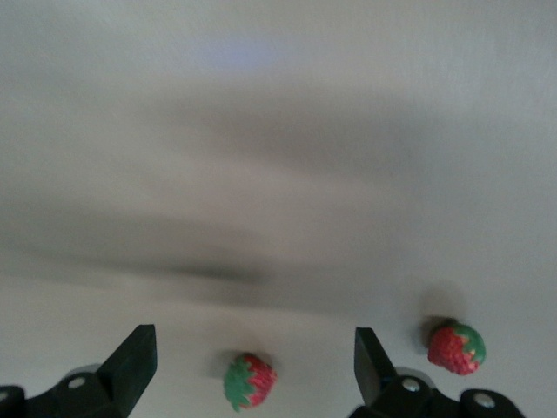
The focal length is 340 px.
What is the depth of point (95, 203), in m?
0.177
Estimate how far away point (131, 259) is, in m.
0.193
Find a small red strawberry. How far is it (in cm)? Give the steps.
Pixel: (457, 347)
Endpoints: (448, 369), (468, 326)
Apparent size = √((468 - 448)² + (369 - 326)²) = 47 px
Real size ≈ 3.2 cm
Depth = focal length × real size / apparent size = 340 × 3.2 / 47 = 23.1 cm
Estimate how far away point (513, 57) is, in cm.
16.4
